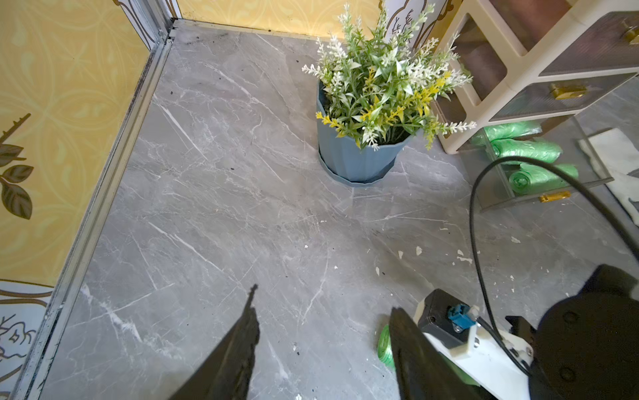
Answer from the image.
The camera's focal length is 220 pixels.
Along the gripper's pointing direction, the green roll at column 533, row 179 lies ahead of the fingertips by 25.5 centimetres.
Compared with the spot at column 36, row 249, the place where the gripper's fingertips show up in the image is lower.
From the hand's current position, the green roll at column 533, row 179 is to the right.
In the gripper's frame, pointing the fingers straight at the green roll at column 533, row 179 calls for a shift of 33.0 centimetres right and 5.0 centimetres down.
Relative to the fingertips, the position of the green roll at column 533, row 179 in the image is higher.
